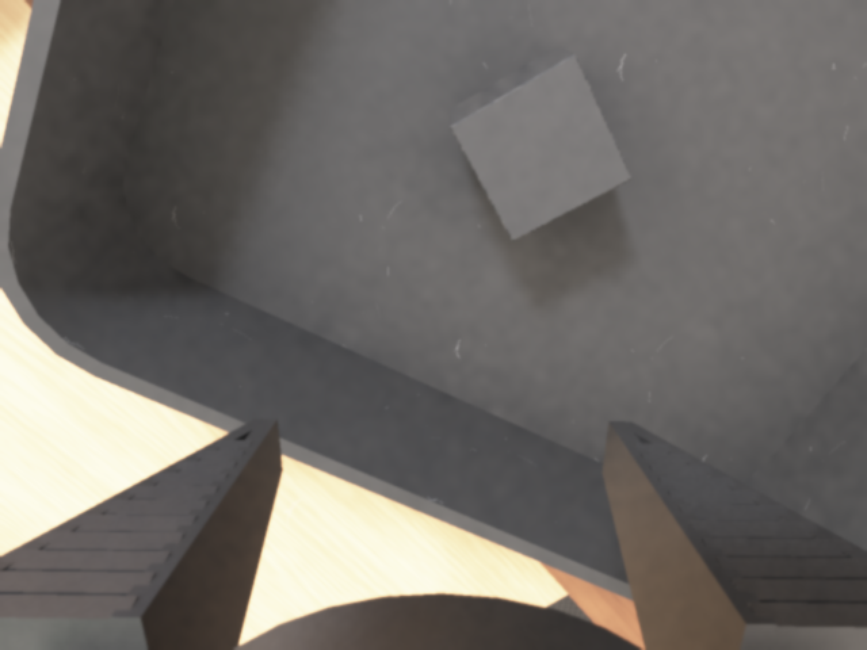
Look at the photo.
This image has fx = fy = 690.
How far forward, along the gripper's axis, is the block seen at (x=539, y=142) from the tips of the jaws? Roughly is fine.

0.09 metres

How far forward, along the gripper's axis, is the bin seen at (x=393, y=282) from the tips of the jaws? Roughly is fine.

0.13 metres

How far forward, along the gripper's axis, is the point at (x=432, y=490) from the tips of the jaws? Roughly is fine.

0.07 metres

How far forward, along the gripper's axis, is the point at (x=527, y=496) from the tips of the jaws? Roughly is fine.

0.09 metres

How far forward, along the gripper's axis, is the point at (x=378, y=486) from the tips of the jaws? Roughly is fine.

0.06 metres

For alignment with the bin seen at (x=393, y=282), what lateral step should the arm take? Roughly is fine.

left 0.02 metres

